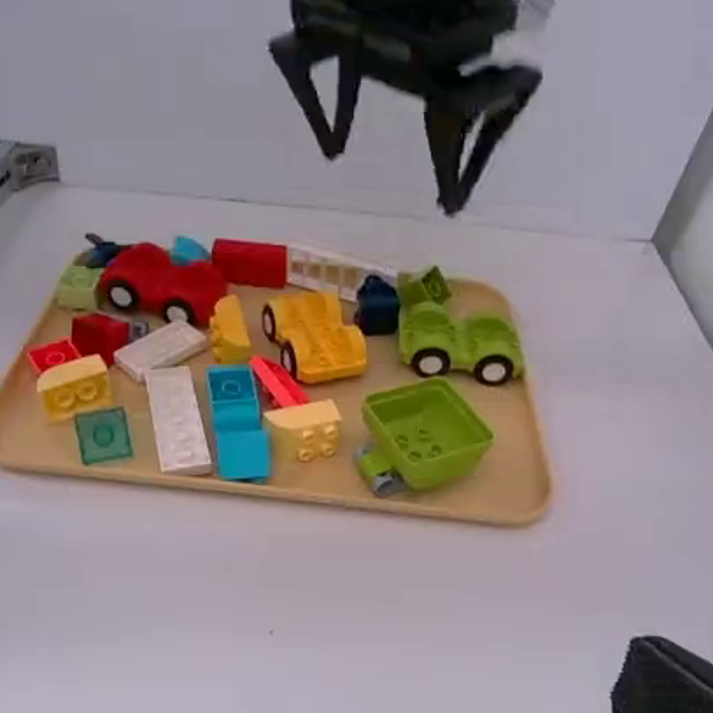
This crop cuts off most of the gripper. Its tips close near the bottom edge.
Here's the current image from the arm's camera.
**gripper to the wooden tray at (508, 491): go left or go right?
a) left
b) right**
b

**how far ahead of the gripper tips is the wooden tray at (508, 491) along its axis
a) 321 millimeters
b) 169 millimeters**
a

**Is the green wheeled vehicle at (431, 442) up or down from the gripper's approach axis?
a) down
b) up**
a

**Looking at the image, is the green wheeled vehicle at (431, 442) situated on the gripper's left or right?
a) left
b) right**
b

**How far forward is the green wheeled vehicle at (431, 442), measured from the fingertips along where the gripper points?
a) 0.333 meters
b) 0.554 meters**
a

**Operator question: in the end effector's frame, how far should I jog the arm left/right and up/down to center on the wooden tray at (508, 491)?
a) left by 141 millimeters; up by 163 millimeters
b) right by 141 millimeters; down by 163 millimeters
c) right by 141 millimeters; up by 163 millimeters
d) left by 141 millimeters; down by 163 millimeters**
b

